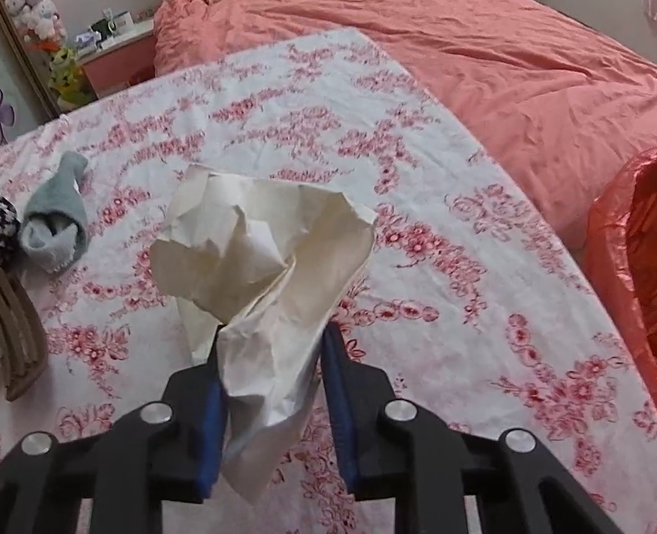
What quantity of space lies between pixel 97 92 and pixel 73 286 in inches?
77.44

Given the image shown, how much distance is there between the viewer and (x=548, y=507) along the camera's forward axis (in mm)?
57

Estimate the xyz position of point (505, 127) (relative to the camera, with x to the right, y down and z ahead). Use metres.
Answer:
(0.320, -0.238, 0.627)

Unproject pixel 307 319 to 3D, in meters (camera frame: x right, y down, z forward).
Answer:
(-0.006, 0.015, 0.113)

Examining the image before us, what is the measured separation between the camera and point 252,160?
23.8 cm

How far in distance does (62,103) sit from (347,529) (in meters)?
2.390

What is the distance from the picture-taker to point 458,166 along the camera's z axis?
8.41 inches

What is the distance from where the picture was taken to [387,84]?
0.918 ft

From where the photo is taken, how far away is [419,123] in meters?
0.244

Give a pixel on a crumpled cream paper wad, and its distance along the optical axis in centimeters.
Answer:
(265, 267), 11.0 centimeters

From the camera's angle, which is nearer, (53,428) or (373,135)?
(53,428)

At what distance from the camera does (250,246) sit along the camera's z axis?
0.109 metres

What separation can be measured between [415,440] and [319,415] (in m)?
0.073

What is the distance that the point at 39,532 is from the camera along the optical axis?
0.137 ft

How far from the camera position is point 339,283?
0.120 metres

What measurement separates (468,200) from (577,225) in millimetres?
442

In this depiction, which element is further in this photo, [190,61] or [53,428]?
[190,61]

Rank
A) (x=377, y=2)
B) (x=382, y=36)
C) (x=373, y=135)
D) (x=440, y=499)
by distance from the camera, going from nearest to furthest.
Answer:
(x=440, y=499) → (x=373, y=135) → (x=382, y=36) → (x=377, y=2)

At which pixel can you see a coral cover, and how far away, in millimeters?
[477, 31], 962 millimeters
